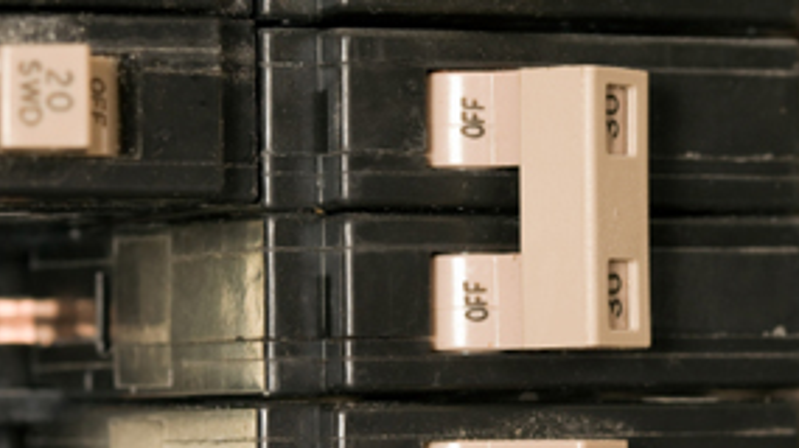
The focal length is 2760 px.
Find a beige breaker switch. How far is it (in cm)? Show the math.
Position in the image: (553, 203)
Endpoints: (539, 68), (567, 348)
Span in pixels = √((567 - 539)² + (348 - 68)²) = 281 px
Real span ≈ 3.7 cm
Depth = focal length × real span / span in pixels = 2760 × 3.7 / 281 = 36.3 cm
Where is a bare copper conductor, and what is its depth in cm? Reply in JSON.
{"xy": [9, 320], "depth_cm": 39.2}
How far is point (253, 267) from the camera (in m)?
0.362
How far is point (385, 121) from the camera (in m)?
0.362
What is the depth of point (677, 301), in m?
0.370
